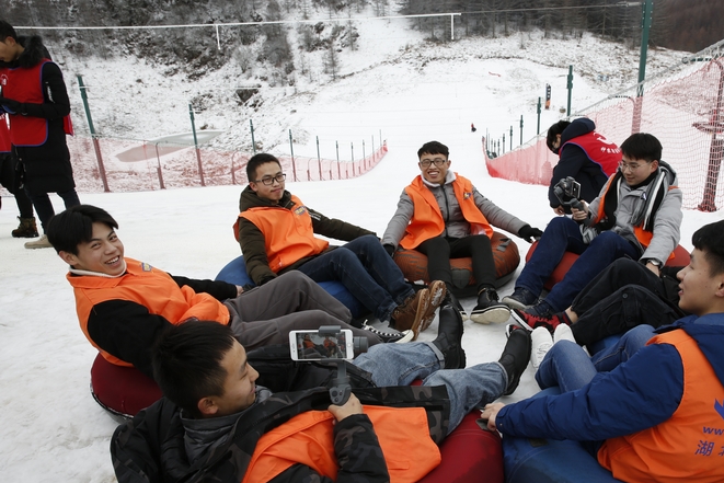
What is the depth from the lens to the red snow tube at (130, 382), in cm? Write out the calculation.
Edges: (90, 369), (160, 398)
Actual size across the line of sight ≈ 33.6 cm
Size in pixels = √((160 - 90)² + (398 - 369)²) = 76 px
Focal length ≈ 500 px
Distance = focal length · actual size / size in pixels = 500 · 33.6 / 76 = 221.1 cm
